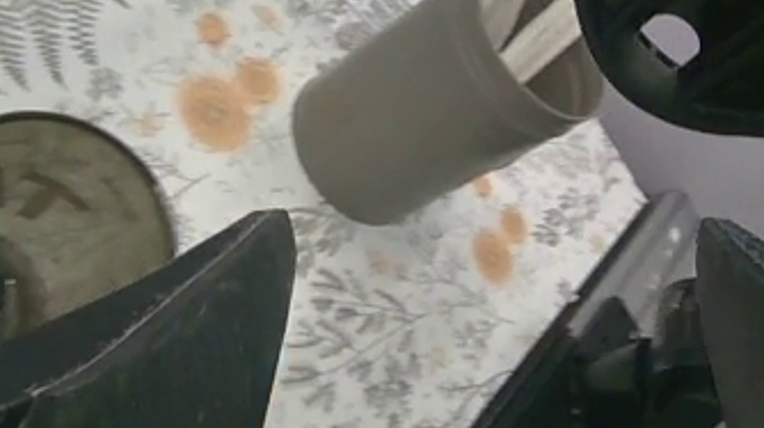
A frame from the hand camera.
**Going by the photo, to move the grey cylindrical holder at <417, 113> to where the cup is, would you go right or left?**
left

**Which vertical direction in the frame gets the cup over to the grey cylindrical holder at <417, 113>?**
up

